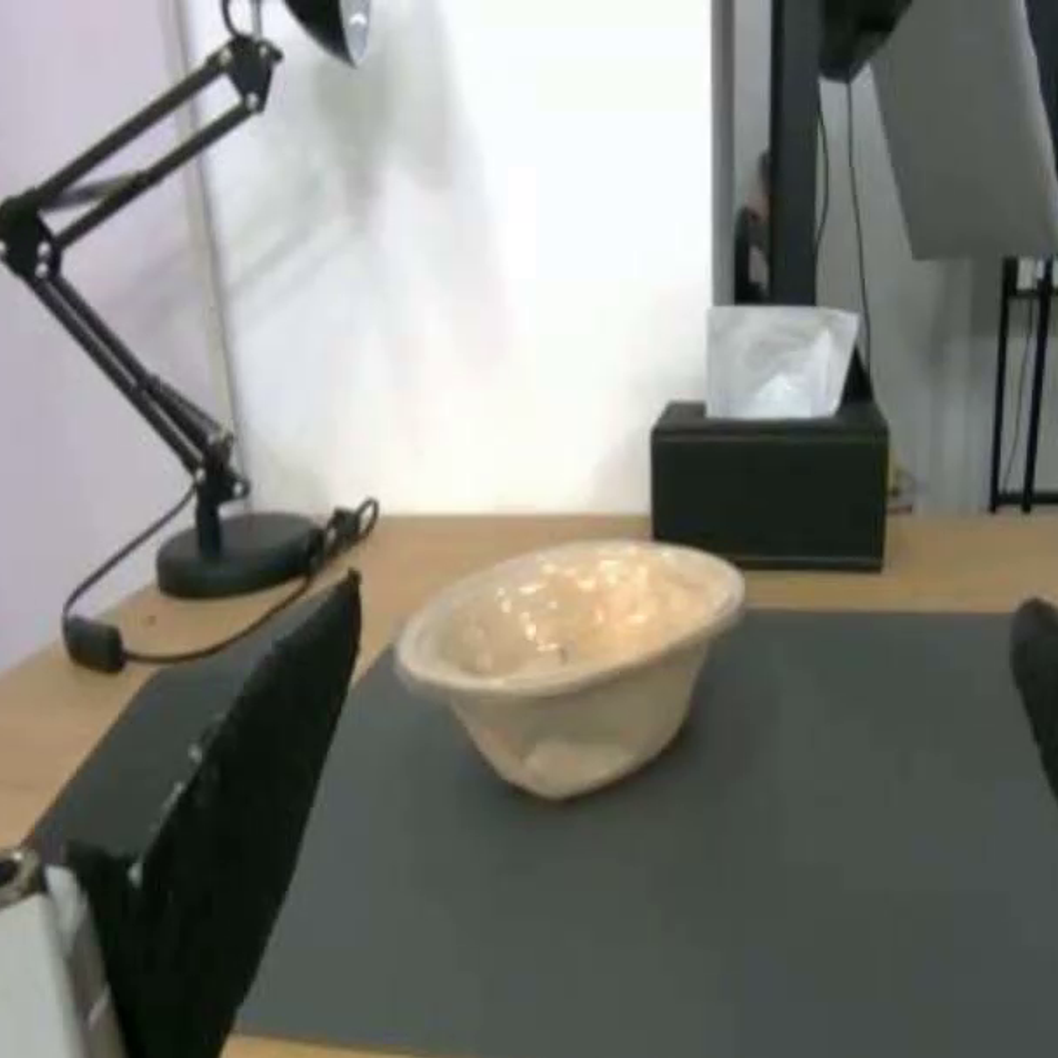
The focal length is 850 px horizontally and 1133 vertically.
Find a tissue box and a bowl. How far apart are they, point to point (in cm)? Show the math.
Tissue box: at (773, 493), depth ≈ 72.7 cm
Bowl: at (599, 689), depth ≈ 42.6 cm
Difference in the image plane ≈ 18.1 cm
Depth difference = 72.7 - 42.6 = 30.1 cm
Total distance = √(difference in the image plane² + depth difference²) = √(18.1² + 30.1²) = 35.1 cm
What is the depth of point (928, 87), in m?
1.812
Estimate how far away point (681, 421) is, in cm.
74.9
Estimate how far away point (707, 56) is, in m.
0.800
